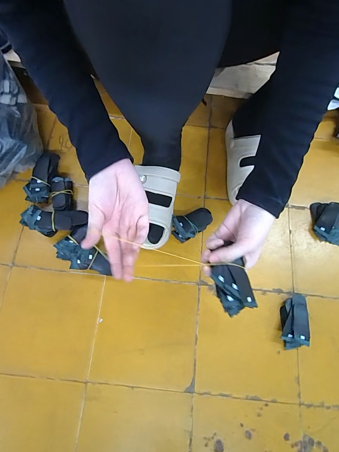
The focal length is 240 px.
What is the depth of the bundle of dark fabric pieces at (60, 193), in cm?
55.8
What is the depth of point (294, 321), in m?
0.474
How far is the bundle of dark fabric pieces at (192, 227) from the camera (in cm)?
54.5
